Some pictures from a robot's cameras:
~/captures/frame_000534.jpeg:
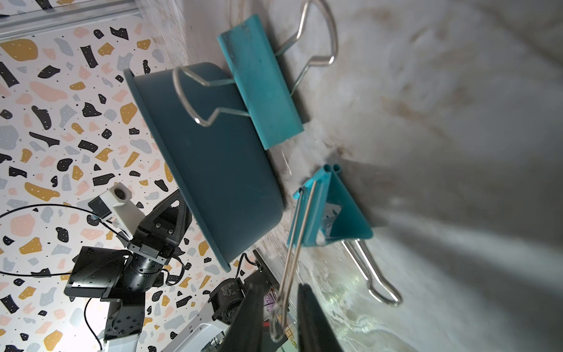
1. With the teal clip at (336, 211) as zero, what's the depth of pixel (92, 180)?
21.7 in
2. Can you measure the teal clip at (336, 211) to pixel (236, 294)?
20.0 in
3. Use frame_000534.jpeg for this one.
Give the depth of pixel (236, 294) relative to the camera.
20.1 in
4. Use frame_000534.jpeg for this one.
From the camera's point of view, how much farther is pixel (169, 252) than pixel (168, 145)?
8.5 in
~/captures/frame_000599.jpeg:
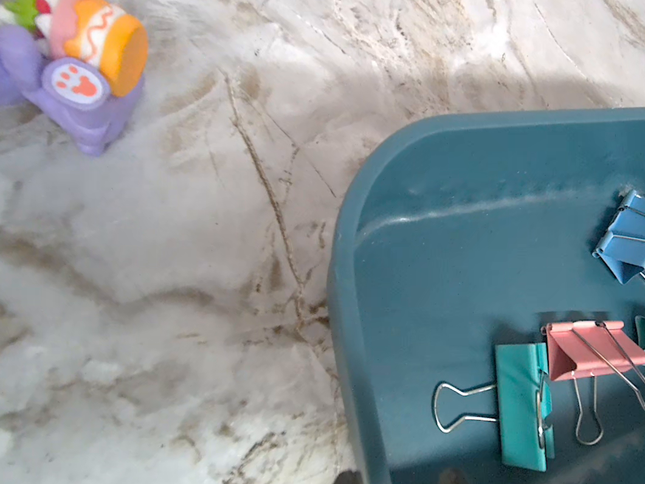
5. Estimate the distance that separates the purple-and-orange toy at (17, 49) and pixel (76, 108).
0.7 in
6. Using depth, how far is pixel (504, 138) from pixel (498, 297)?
3.2 in
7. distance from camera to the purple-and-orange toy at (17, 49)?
5.4 in
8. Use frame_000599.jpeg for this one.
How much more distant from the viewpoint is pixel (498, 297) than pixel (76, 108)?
2.0 in
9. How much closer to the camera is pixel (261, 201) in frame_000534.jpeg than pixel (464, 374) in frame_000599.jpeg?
1.2 in
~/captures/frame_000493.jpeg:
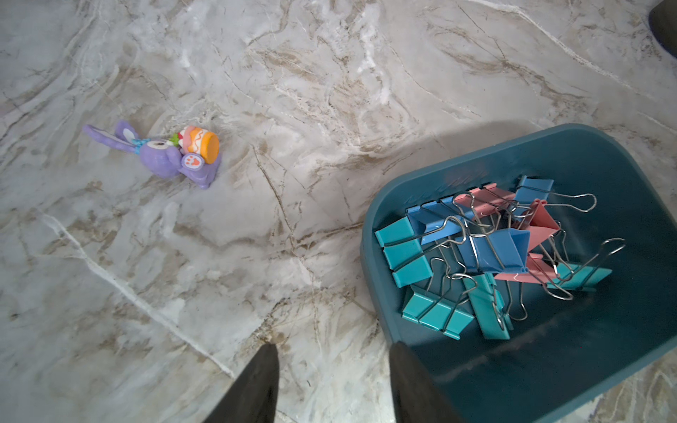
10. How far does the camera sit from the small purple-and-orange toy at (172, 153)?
7.3 in
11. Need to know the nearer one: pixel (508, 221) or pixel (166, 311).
pixel (166, 311)
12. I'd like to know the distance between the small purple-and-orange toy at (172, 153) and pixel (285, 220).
3.9 in
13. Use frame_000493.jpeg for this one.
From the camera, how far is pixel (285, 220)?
8.6 in
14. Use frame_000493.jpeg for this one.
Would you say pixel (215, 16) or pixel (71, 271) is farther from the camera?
pixel (215, 16)
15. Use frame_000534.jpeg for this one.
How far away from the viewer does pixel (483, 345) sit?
2.6 in
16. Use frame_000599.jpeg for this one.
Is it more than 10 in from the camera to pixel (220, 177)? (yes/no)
no
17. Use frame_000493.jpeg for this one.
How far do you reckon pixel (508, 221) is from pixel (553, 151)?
2.7 in
